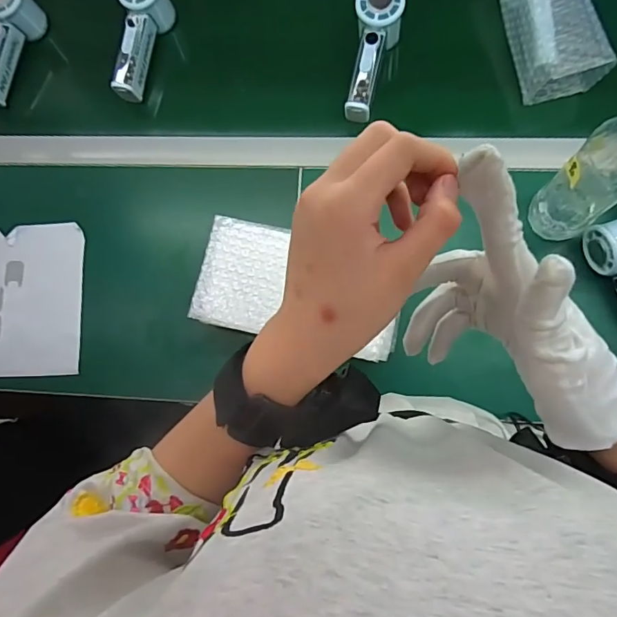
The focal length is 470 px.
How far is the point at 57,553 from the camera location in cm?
25.1

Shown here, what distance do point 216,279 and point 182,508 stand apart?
307 mm

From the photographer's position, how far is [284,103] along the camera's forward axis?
843mm

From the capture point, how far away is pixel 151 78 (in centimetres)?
70.3

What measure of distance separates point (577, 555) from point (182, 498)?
20.5cm

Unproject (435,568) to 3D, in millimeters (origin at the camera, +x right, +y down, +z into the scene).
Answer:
(43, 88, 156)

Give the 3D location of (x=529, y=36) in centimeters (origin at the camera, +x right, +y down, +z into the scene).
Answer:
(25.8, -31.6, 56.0)

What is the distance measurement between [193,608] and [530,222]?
0.543m

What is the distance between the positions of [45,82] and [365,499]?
0.796 metres

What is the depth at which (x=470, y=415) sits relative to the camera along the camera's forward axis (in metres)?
0.417

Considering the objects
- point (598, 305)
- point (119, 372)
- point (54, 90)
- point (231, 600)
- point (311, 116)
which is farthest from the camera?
point (311, 116)

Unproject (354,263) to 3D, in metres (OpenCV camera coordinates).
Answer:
(0.021, -0.019, 0.212)

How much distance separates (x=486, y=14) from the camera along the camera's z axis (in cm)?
64.3

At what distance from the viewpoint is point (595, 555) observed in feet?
0.506

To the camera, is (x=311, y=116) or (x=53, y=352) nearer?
(x=53, y=352)

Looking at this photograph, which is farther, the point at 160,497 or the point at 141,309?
the point at 141,309

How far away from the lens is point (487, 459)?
224 mm

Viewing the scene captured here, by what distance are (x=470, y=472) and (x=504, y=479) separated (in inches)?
0.60

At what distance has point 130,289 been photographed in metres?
0.618

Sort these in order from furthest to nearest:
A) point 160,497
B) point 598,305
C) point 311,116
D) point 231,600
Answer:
point 311,116, point 598,305, point 160,497, point 231,600

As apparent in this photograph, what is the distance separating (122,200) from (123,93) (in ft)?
0.454

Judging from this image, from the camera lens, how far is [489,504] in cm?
18.2

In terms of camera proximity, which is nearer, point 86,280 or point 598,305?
point 598,305
